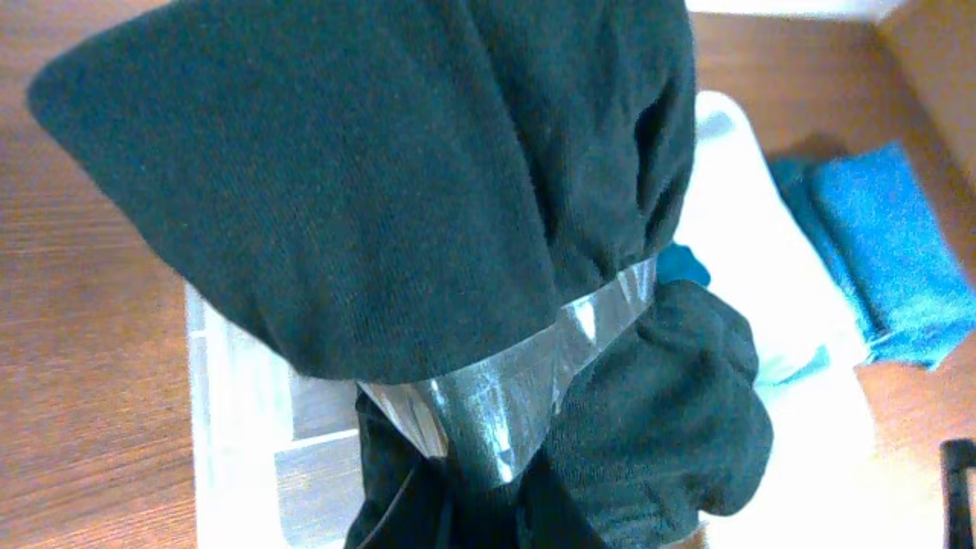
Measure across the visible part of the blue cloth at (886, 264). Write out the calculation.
Physical span ≈ 24.6 cm
Edge pixels: (835, 160), (937, 365)
Span in pixels = √((937 − 835)² + (365 − 160)²) = 229 px
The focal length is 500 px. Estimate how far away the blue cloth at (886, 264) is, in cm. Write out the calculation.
Depth = focal length × physical span / span in pixels = 500 × 24.6 / 229 = 53.7 cm
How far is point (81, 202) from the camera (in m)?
0.345
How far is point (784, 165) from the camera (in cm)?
57.0
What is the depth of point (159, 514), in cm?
30.0
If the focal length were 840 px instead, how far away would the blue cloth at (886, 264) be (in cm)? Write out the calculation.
Depth = focal length × physical span / span in pixels = 840 × 24.6 / 229 = 90.2 cm
